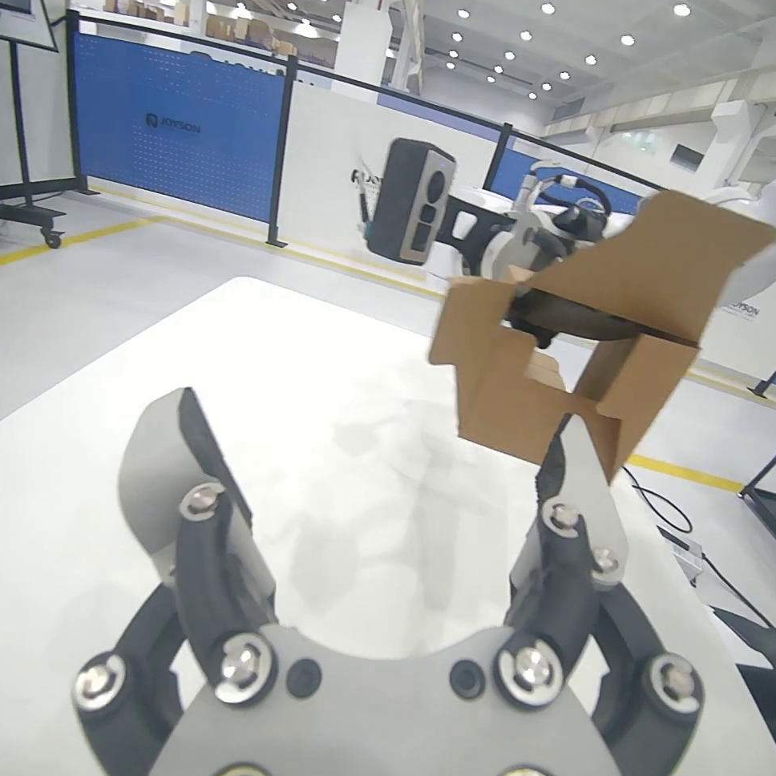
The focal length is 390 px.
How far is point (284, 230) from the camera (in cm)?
283.3
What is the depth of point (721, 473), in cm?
187.8
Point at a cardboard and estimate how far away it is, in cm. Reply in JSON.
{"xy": [660, 274], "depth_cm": 12.6}
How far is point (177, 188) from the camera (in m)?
2.710
